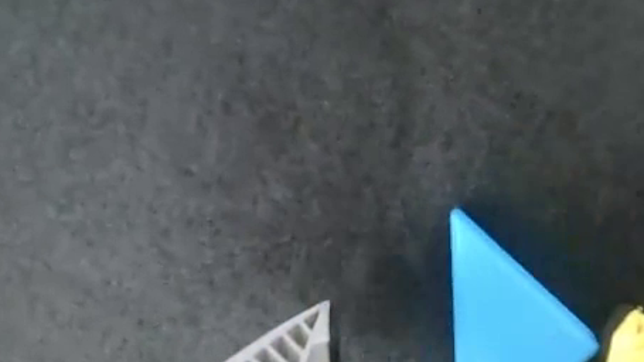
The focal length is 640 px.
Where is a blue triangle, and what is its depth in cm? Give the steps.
Pixel: (522, 344)
Endpoints: (455, 338), (592, 334)
Span in pixels = sqrt((592 - 455)^2 + (338 - 334)^2) = 137 px
Actual span: about 2.5 cm
Distance from the camera = focal length * actual span / span in pixels = 640 * 2.5 / 137 = 11.7 cm
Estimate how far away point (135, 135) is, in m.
0.133
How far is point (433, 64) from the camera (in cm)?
11.8
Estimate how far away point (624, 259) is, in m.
0.117
